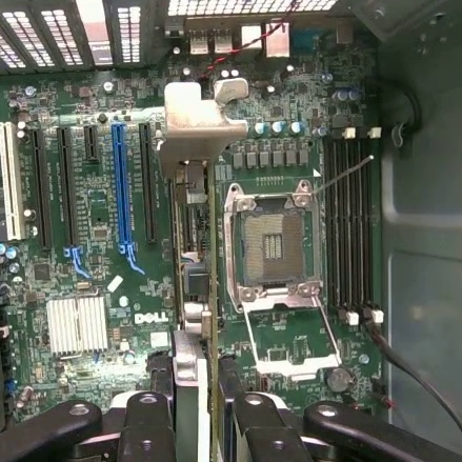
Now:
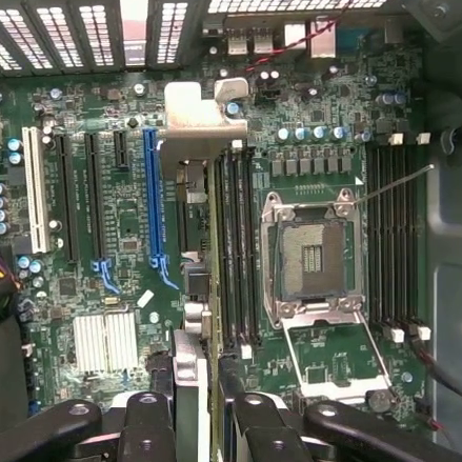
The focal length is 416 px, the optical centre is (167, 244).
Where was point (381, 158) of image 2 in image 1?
[337, 151]
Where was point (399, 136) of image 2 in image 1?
[352, 130]
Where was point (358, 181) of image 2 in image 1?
[316, 173]
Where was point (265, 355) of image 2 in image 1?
[228, 337]
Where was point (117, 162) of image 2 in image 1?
[87, 155]
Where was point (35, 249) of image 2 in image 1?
[10, 237]
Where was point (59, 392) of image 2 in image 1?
[34, 371]
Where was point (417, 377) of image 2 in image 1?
[374, 359]
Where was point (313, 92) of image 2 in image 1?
[270, 89]
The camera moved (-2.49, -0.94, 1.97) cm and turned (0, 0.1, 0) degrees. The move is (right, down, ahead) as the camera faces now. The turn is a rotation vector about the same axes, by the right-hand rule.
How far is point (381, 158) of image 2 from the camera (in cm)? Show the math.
Same point in image 1: (337, 151)
Lens distortion: small
With the camera's turn undone = (337, 151) rotated by (0, -0.1, 0) degrees = (336, 151)
Shift in x = 336 - 381 = -45 px
Pixels from centre = 336 - 167 = 169 px
Depth = (focal length * move right - pixels from centre * move ahead) / shift = (416 * (-2.49) - 169 * 1.97) / (-45) = (-1035.84 - 332.93) / (-45) = -1368.77 / (-45) = 30.4 cm
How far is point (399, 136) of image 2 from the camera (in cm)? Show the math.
Same point in image 1: (352, 130)
Lens distortion: small
With the camera's turn undone = (352, 130) rotated by (0, -0.1, 0) degrees = (351, 130)
Shift in x = 351 - 399 = -48 px
Pixels from centre = 351 - 167 = 184 px
Depth = (focal length * move right - pixels from centre * move ahead) / shift = (416 * (-2.49) - 184 * 1.97) / (-48) = (-1035.84 - 362.48) / (-48) = -1398.32 / (-48) = 29.1 cm
